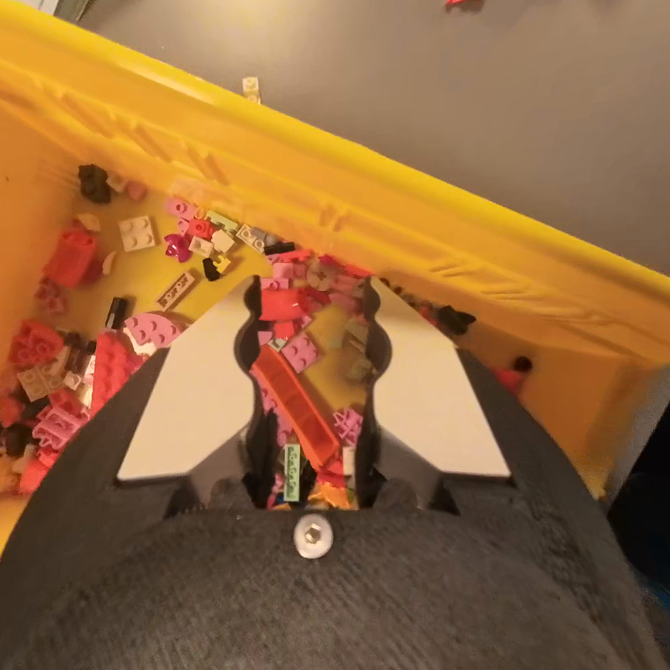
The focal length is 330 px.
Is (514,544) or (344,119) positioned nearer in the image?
(514,544)

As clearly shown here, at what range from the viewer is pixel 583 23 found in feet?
0.56

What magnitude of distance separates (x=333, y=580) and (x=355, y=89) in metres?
0.20

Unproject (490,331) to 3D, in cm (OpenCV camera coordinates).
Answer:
(8.6, -0.3, 18.6)

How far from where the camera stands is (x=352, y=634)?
4.4 centimetres

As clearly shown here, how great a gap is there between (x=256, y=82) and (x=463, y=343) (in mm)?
177

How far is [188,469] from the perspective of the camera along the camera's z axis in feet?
0.21

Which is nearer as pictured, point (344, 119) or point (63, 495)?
point (63, 495)

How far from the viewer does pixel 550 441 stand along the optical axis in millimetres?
73

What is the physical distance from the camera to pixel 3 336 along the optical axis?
0.15 meters

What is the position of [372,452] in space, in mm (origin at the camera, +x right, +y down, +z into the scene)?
(9, 27, 79)

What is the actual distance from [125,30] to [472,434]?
239 millimetres

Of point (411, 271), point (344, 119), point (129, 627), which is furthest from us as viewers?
point (344, 119)

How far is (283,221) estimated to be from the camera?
0.14 m

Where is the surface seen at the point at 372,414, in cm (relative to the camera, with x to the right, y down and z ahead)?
(0.8, 1.8, 7.8)

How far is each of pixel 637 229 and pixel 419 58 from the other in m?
0.15

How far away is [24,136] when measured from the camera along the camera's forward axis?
12.4cm

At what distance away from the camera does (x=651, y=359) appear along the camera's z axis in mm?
137

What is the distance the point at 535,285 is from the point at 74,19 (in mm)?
248

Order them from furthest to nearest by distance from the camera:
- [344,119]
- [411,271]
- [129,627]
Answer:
1. [344,119]
2. [411,271]
3. [129,627]

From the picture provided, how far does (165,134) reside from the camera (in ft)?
0.31

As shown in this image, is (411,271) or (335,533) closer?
(335,533)

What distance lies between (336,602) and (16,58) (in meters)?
0.15
